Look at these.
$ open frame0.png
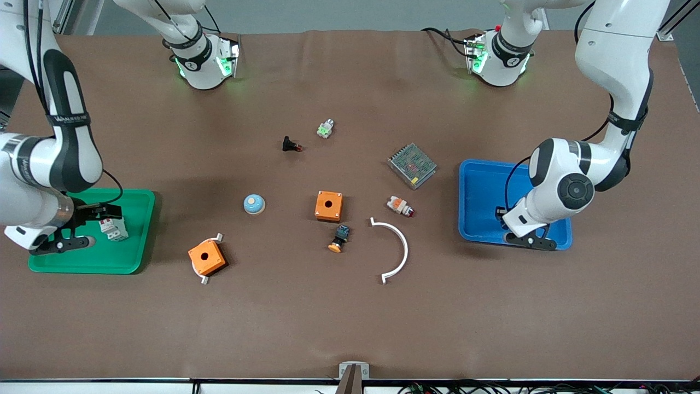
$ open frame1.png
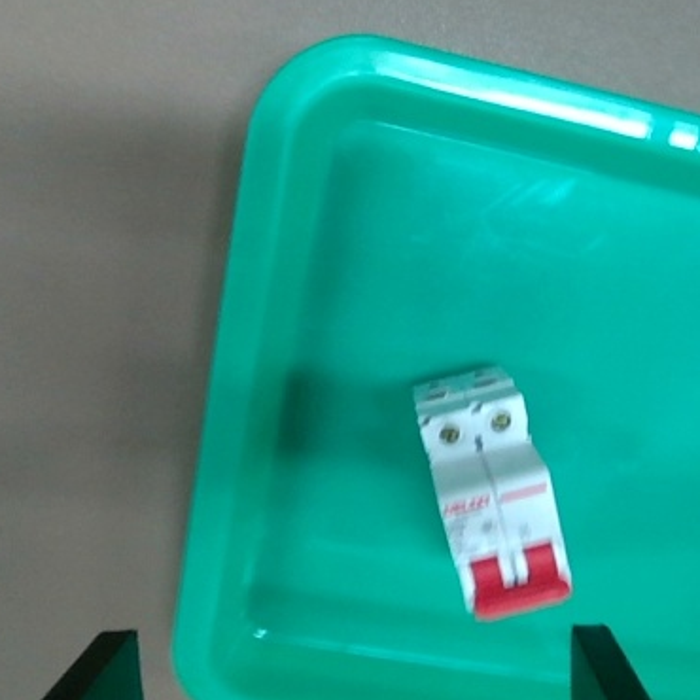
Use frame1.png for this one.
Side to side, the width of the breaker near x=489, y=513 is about thirty-six millimetres.
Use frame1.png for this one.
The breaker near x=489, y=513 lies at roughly two hundred twenty-eight millimetres from the camera.
